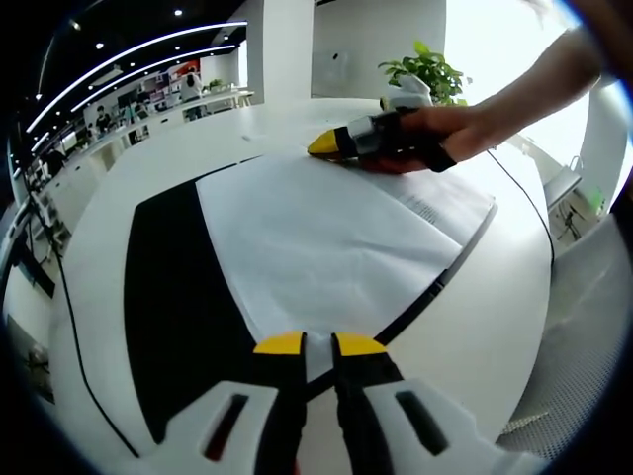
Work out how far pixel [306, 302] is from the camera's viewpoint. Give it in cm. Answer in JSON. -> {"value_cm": 13.8}
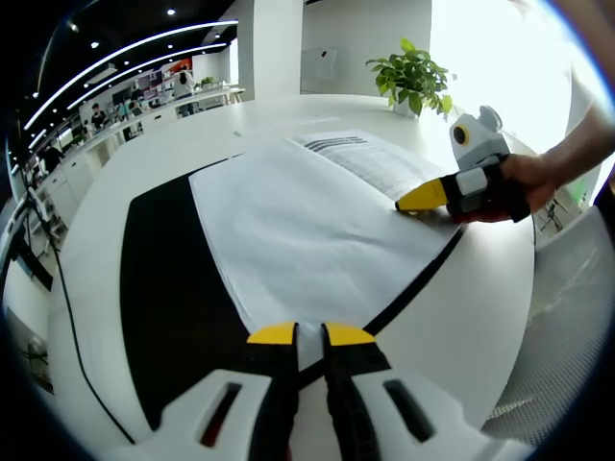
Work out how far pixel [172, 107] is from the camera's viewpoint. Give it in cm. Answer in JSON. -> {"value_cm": 145.1}
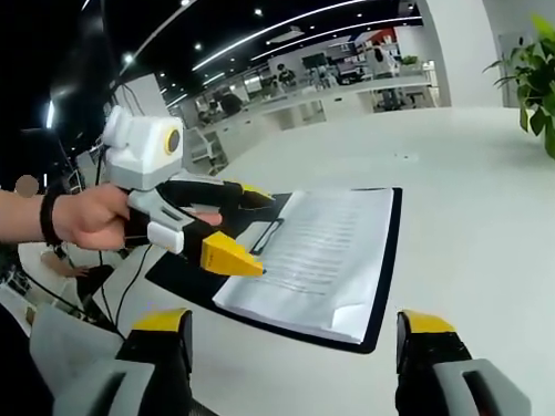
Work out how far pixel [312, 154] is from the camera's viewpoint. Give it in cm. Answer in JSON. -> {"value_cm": 73.2}
